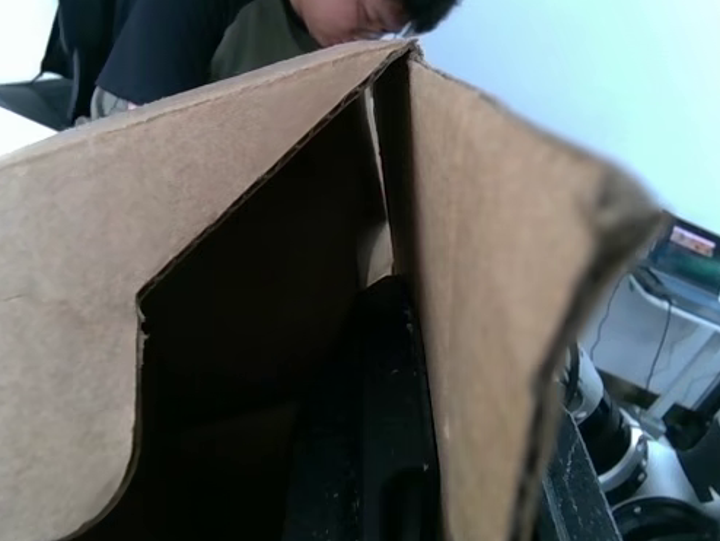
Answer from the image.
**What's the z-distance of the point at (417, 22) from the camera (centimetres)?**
86.9 centimeters

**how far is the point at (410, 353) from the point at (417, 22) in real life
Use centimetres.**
89.4 centimeters

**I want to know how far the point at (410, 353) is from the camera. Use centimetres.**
7.0 centimeters

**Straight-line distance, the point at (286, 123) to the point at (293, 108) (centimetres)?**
0.2 centimeters

